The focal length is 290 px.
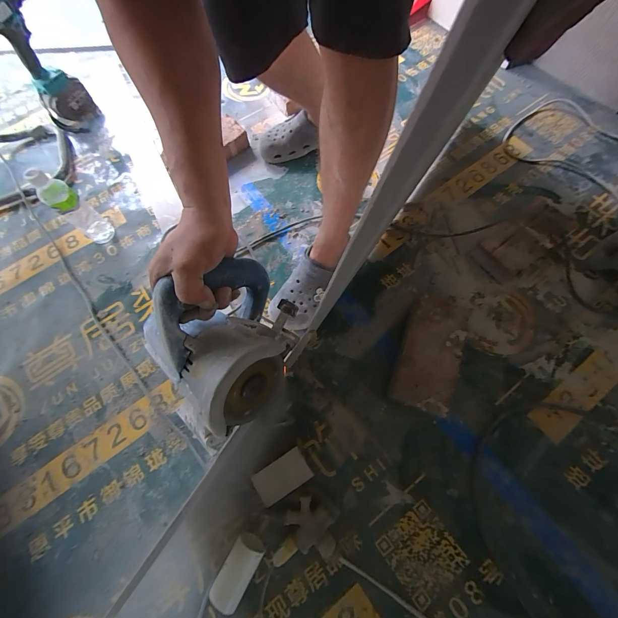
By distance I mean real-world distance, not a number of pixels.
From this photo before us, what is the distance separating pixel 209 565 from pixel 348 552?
0.24 metres

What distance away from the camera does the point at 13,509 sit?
0.54 m

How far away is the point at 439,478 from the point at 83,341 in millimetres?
788

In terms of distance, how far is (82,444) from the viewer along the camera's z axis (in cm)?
57.4

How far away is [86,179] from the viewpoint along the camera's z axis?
2.676ft

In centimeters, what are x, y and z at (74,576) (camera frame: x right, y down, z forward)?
(-40.7, 46.6, 50.4)

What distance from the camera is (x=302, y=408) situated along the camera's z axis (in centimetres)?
58.3

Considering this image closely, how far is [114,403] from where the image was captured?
600 mm

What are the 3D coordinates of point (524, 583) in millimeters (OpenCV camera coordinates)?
(355, 453, 478)

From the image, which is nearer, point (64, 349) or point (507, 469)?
point (507, 469)

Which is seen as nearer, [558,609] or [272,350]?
[272,350]

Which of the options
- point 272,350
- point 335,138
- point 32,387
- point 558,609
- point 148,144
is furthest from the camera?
point 148,144

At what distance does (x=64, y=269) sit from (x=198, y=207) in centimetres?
65.5

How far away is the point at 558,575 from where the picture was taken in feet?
1.57

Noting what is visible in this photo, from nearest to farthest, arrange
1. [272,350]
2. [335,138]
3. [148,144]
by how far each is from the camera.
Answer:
[272,350]
[335,138]
[148,144]

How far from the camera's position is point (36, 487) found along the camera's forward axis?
0.55m

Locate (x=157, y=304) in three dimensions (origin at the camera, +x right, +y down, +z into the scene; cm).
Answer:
(-15.0, -0.4, 28.7)

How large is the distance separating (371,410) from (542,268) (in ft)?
1.67

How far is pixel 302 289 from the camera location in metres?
0.61

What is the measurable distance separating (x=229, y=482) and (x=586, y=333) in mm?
778

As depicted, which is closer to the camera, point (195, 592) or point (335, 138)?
point (335, 138)

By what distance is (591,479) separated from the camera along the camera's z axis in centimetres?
51.9

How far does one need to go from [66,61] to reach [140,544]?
4.831 feet
